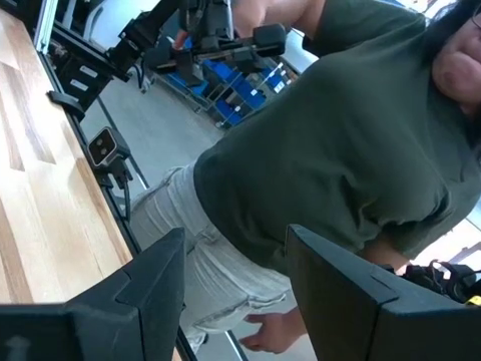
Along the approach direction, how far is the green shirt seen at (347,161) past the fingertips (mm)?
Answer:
around 359mm
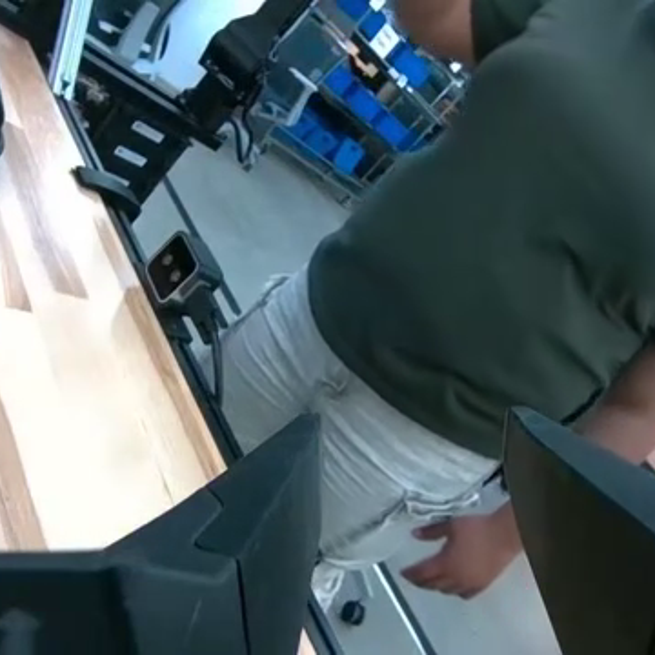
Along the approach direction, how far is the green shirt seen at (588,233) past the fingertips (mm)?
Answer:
around 385mm
